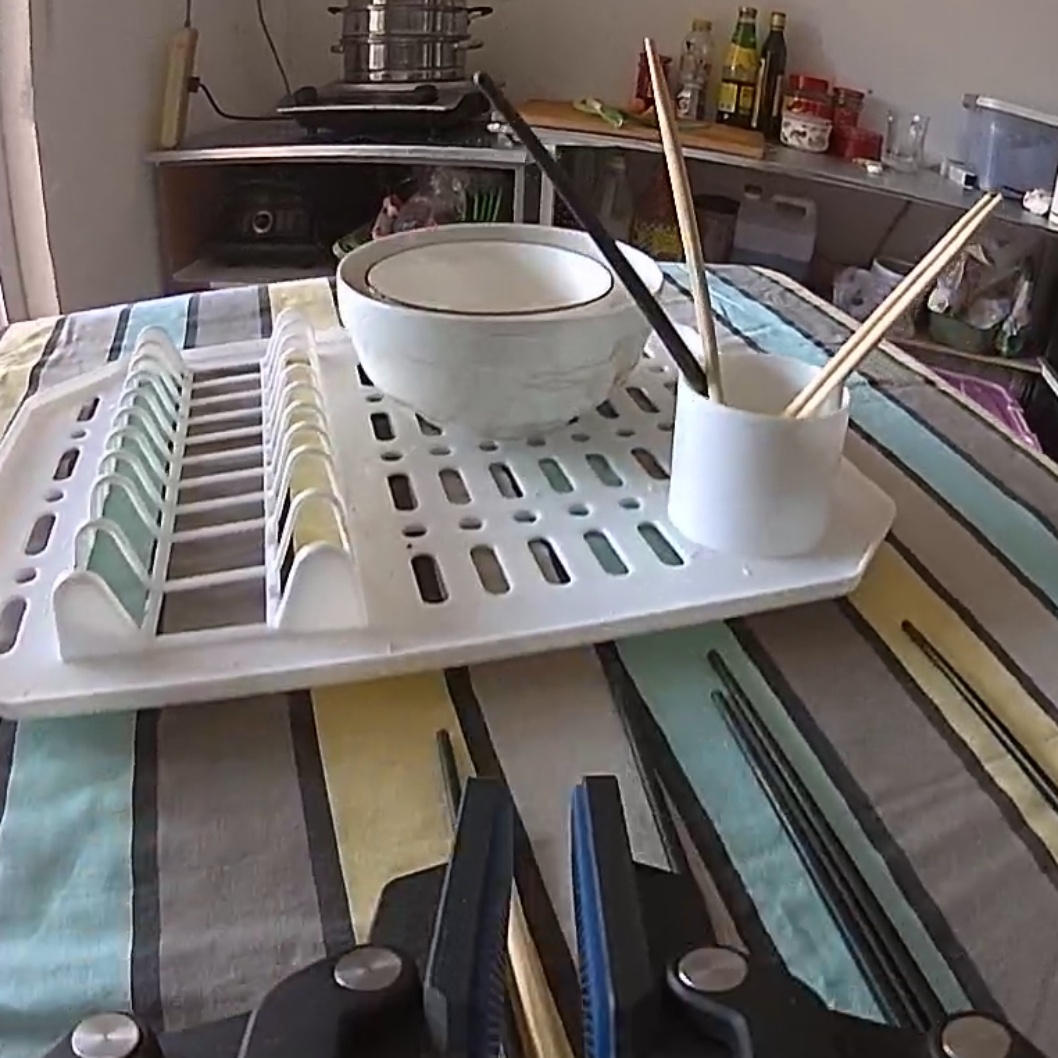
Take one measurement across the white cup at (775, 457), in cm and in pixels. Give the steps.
Physical size ≈ 6.3 cm
Edge pixels: (674, 441), (837, 468)
Size in the image = sqrt((837 - 674)^2 + (468 - 441)^2) = 165 px
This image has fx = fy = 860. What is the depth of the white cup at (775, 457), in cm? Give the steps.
Distance = focal length * physical size / size in the image = 860 * 6.3 / 165 = 32.8 cm
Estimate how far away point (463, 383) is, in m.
0.351
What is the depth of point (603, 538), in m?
0.337
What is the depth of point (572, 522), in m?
0.345
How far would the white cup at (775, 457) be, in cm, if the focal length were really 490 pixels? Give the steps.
Distance = focal length * physical size / size in the image = 490 * 6.3 / 165 = 18.7 cm
